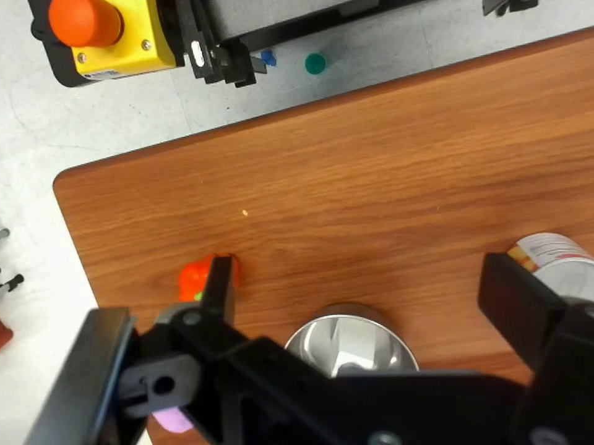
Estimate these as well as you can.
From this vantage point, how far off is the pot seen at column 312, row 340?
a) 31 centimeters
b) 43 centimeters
b) 43 centimeters
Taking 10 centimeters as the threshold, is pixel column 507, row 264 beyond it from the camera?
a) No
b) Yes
b) Yes
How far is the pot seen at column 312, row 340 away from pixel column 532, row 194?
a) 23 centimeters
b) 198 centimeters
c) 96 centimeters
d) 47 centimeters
a) 23 centimeters
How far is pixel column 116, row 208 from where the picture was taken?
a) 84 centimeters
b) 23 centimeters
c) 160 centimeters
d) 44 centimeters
d) 44 centimeters
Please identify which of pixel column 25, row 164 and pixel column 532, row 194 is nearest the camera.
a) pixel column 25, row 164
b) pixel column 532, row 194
b) pixel column 532, row 194
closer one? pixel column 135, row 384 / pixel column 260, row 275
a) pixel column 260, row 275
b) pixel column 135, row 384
b) pixel column 135, row 384
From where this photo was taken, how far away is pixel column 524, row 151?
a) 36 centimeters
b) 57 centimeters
a) 36 centimeters
